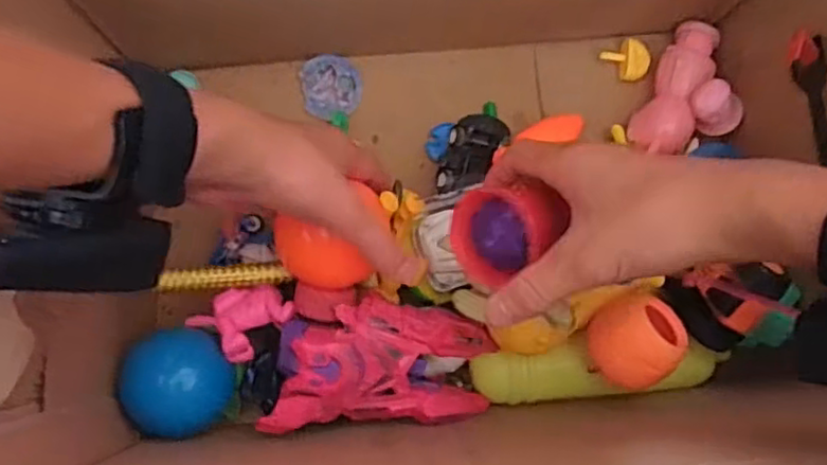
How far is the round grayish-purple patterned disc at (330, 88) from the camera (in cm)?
49.4
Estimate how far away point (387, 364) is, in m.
0.394
